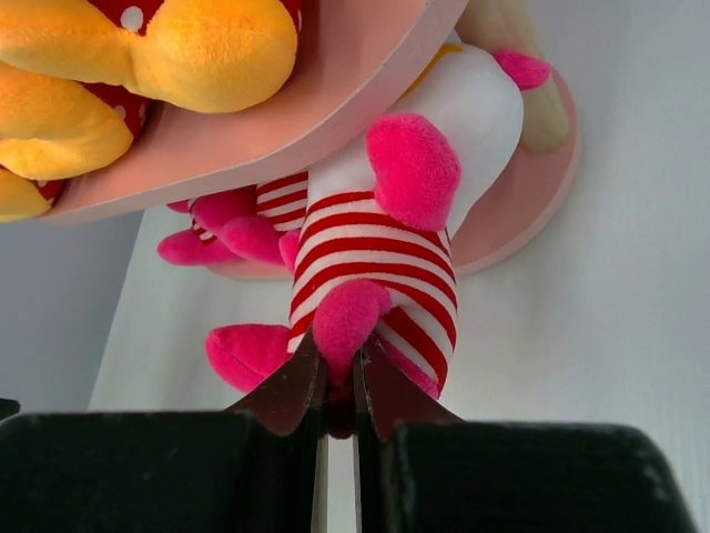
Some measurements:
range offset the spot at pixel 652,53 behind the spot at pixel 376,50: 0.135 m
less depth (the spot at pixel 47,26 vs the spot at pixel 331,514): the spot at pixel 331,514
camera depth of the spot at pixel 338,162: 0.169 m
